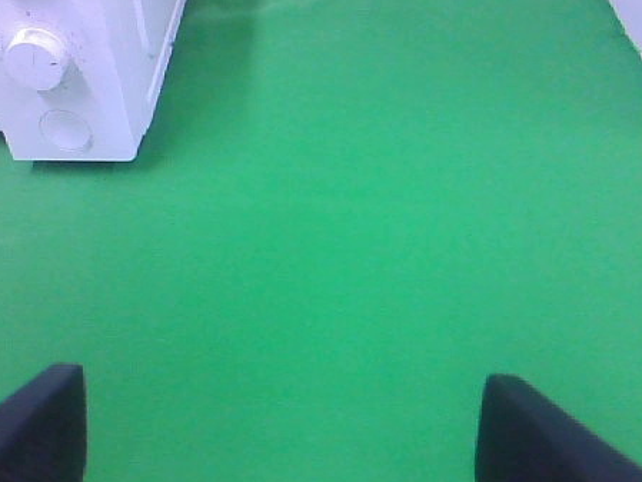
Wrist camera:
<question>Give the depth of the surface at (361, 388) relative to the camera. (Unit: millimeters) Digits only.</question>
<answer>404</answer>
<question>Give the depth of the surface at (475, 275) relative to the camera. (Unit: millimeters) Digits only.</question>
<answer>463</answer>
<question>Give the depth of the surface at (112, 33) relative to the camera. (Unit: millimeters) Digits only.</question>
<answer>462</answer>
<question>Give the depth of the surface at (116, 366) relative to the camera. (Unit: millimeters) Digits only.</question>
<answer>414</answer>
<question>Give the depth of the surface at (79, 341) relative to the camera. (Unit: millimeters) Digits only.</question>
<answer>426</answer>
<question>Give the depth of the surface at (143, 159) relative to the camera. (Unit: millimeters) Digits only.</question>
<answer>543</answer>
